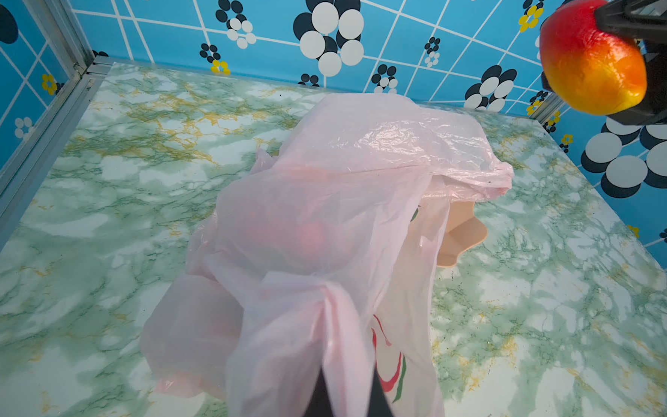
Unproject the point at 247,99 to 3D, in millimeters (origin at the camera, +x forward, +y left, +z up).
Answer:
(495, 169, 204)

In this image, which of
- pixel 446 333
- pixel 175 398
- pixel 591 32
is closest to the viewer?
pixel 591 32

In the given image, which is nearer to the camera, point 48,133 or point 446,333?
point 446,333

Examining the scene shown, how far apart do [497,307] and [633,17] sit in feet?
1.19

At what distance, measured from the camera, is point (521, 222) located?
19.49 inches

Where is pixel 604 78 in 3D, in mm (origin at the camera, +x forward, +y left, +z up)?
(154, -183, 82)

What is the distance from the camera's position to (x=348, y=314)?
0.09m

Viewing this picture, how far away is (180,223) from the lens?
34.7cm

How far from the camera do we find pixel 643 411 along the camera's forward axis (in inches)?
14.06

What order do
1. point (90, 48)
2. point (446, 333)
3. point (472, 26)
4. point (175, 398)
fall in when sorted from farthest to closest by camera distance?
1. point (472, 26)
2. point (90, 48)
3. point (446, 333)
4. point (175, 398)

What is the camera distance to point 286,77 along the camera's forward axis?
57.8 centimetres

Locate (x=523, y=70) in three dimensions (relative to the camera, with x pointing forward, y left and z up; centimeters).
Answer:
(65.2, -53.5, 36.2)

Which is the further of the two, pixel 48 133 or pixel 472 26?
pixel 472 26

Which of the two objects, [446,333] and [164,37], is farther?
[164,37]

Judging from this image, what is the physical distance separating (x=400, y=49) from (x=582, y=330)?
0.61 metres

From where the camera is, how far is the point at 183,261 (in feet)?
1.06

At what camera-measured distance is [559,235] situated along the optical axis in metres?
0.50

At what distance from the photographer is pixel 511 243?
1.508ft

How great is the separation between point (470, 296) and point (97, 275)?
48.2 cm

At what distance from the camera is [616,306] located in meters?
0.44

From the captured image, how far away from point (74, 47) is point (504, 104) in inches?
40.74

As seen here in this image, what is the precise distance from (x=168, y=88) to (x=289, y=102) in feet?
0.72

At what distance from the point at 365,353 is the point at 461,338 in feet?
1.14
